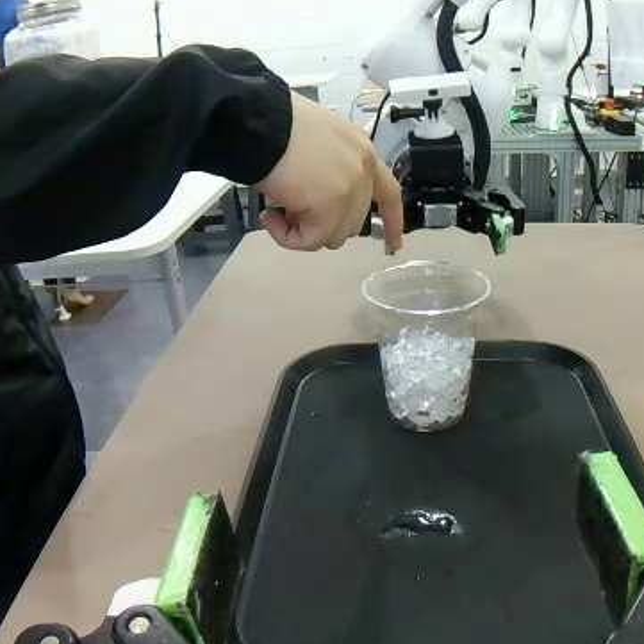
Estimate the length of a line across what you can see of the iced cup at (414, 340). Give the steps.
True span: about 12.0 cm
Edge pixels: (398, 419), (431, 263)
Apparent span = sqrt((431 - 398)^2 + (419 - 263)^2) = 159 px
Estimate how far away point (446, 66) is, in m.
0.642
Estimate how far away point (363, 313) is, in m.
0.672
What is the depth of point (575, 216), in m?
2.503
